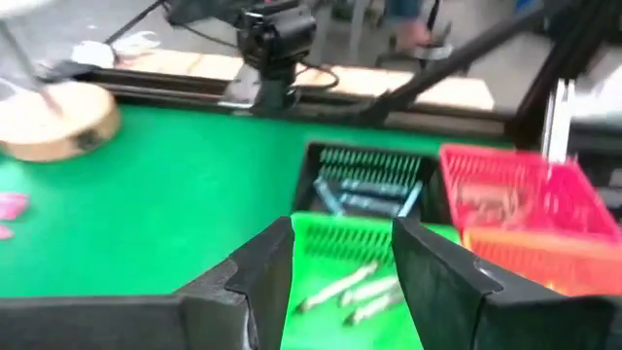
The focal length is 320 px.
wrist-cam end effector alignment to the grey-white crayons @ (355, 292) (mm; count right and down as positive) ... [+27, +142]
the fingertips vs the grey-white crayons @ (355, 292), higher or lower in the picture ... higher
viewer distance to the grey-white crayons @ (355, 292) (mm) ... 289
